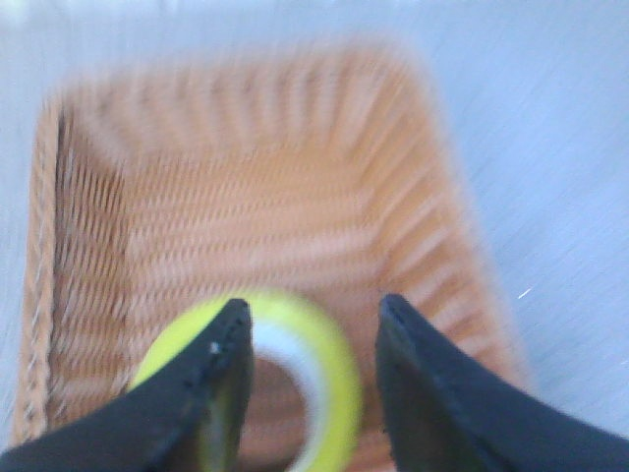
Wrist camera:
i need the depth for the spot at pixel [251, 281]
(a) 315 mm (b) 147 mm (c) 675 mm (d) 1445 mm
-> a
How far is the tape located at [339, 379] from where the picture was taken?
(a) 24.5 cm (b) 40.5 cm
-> a
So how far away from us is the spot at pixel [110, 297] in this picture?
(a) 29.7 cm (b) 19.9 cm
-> a
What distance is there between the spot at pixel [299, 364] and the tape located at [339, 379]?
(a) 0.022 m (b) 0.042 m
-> a
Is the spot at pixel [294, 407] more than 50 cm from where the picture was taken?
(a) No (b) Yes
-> a
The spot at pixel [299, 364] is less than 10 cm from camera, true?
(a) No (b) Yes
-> a
